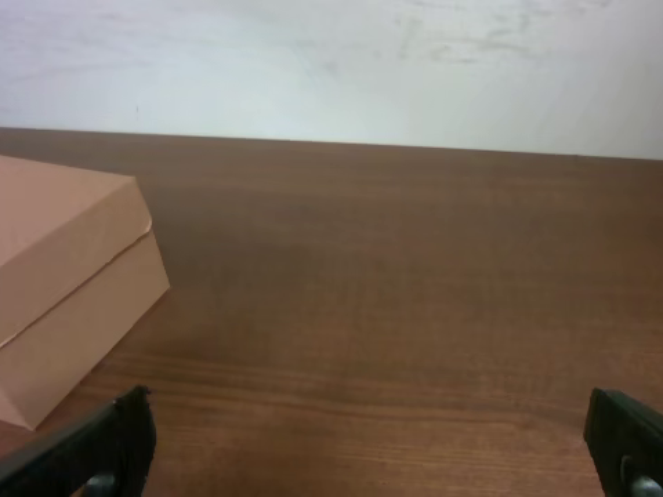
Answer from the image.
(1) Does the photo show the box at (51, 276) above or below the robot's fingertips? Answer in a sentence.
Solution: In the photo, the box at (51, 276) is above the robot's fingertips.
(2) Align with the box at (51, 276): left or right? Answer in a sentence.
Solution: In this image, the box at (51, 276) sits on the gripper's left.
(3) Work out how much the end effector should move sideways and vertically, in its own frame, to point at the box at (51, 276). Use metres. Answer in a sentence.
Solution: To center the box at (51, 276) on the tool axis, the gripper moves 0.18 m left and 0.05 m down.
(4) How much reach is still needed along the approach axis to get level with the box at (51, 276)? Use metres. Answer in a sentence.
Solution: The axial distance from the jaws to the box at (51, 276) is 0.15 m.
